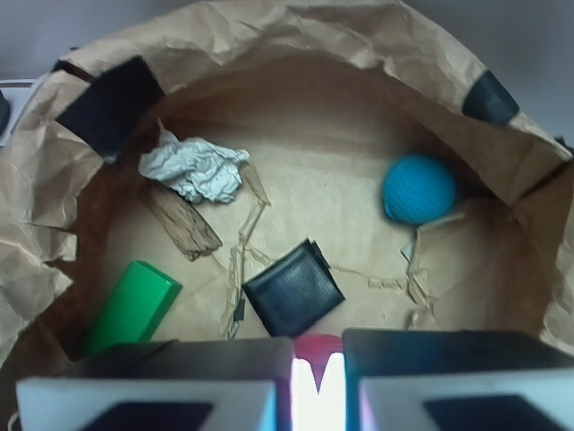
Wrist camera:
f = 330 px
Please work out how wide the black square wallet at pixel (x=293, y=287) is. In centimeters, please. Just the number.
4.7
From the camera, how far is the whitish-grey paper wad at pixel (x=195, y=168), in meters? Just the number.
0.178
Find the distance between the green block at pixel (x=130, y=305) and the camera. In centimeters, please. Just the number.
18.5
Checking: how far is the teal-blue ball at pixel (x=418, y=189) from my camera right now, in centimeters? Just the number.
18.1
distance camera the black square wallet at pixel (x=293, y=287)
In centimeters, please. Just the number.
18.5
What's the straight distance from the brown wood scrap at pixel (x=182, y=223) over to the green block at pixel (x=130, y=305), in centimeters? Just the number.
5.5
